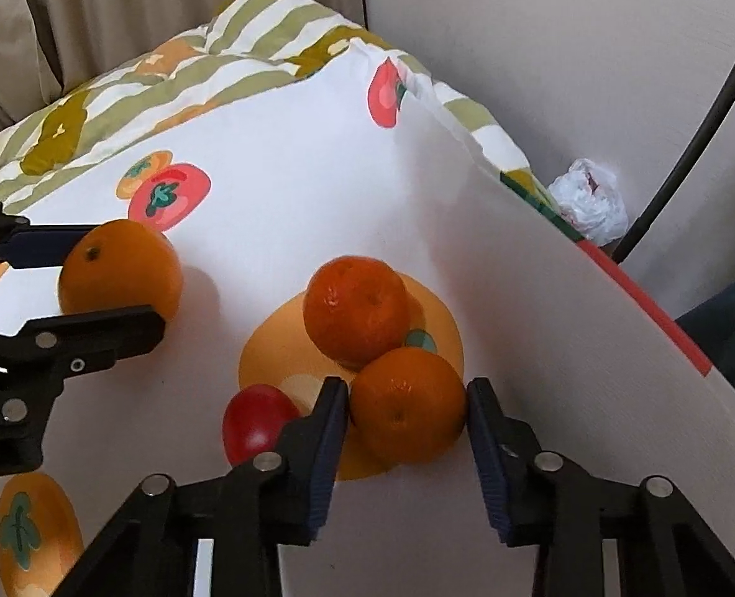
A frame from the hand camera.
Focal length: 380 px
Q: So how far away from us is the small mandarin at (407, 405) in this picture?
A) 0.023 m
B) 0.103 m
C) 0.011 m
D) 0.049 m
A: B
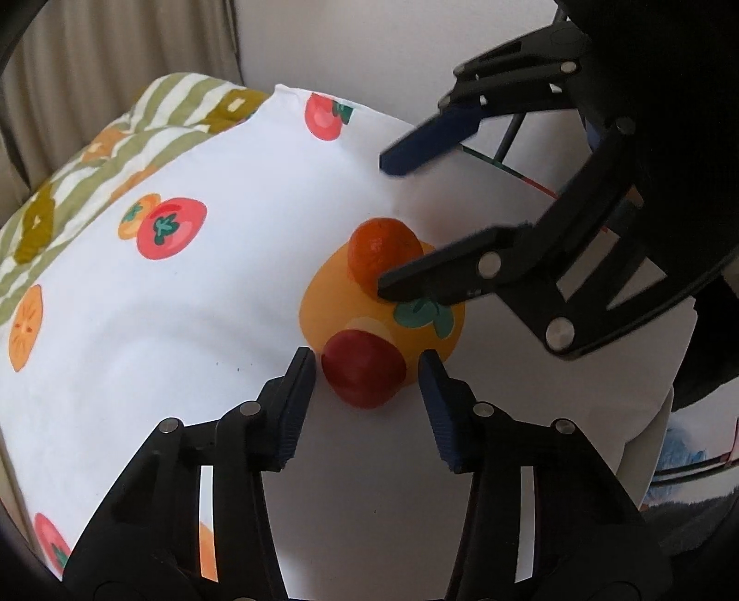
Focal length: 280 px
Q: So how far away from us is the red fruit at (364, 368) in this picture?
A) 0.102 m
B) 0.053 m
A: A
